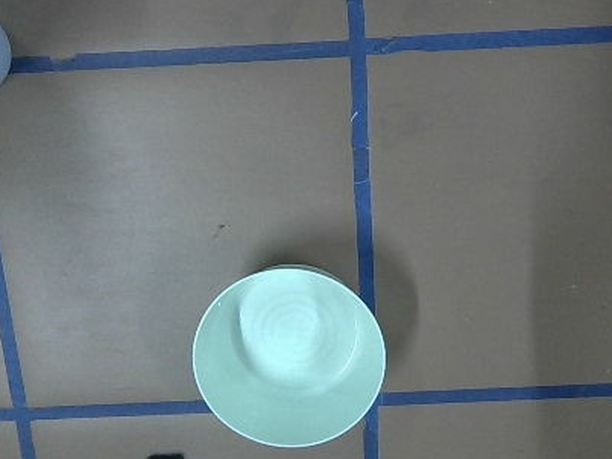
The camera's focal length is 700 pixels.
1. The surface at (389, 275) is how far from the surface at (515, 122)?
~12.8 cm.
2. Depth of the surface at (26, 338) from the viewer?
~49.2 cm.
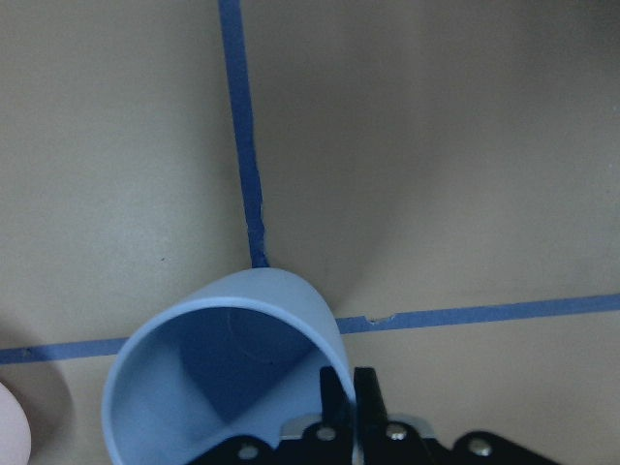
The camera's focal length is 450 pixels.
3. The surface at (176, 195) is how far from the surface at (155, 232)?
~2.3 cm.
4. Depth of the surface at (558, 187) from the viewer?
~22.5 cm.
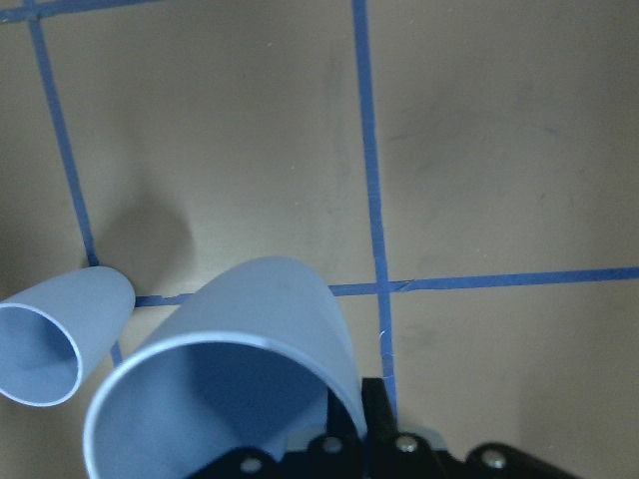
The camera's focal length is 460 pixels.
5. The surface at (522, 232) is how far from the surface at (477, 364)?
~11.9 cm.
6. Depth of the surface at (491, 457) from the viewer?
~10.5 cm.
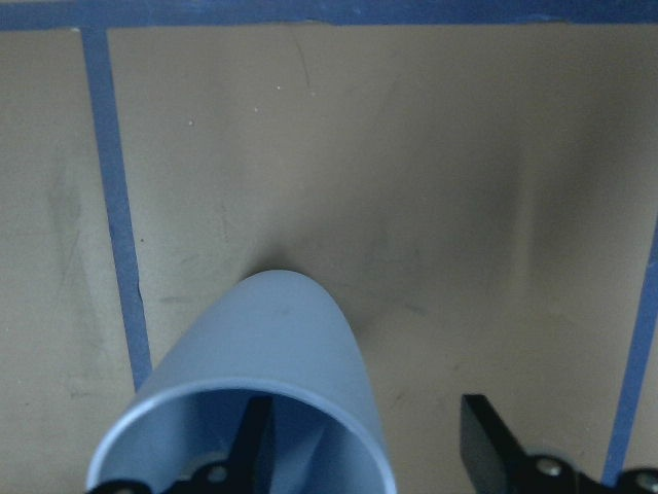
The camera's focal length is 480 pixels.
7. The surface at (462, 379) is how far from the surface at (597, 65)?
~14.6 cm.
8. Depth of the surface at (187, 403) from the viewer?
~17.2 cm.
